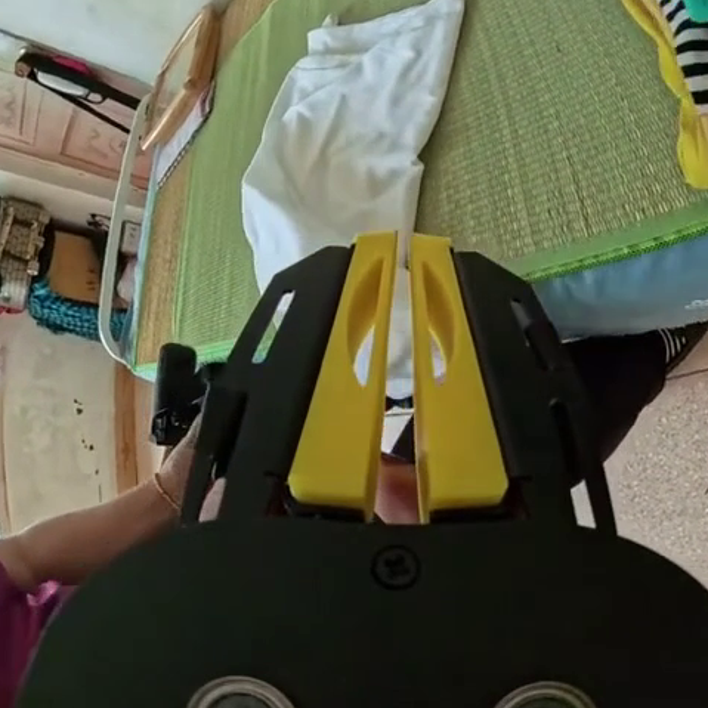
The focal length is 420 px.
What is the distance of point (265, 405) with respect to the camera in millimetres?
77

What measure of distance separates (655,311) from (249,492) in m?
0.308

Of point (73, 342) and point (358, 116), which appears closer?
point (358, 116)

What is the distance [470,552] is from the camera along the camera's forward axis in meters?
0.053

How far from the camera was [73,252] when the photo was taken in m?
2.101

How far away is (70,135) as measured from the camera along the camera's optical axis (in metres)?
1.442

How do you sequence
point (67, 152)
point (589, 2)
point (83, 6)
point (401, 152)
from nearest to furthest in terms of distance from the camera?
point (589, 2), point (401, 152), point (83, 6), point (67, 152)

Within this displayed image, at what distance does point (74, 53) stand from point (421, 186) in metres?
1.376

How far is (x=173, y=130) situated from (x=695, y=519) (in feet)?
4.677

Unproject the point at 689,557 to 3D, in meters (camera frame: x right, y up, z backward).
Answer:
(0.563, -0.406, -0.560)

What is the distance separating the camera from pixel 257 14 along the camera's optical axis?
682 millimetres

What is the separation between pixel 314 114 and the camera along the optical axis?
482mm

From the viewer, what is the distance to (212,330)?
0.658 m

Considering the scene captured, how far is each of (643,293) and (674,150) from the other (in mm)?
100

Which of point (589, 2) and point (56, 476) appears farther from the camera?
point (56, 476)

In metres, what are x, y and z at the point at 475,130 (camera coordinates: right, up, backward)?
(0.104, 0.189, -0.312)

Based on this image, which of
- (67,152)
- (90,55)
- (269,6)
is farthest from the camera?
(67,152)

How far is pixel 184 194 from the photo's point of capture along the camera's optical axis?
853 millimetres

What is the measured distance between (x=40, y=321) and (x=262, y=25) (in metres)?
2.678

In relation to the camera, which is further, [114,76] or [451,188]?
[114,76]

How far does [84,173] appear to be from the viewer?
70.66 inches

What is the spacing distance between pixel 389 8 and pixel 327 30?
0.391 feet

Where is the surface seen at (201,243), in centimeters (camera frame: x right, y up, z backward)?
(-28.8, 19.4, -73.6)
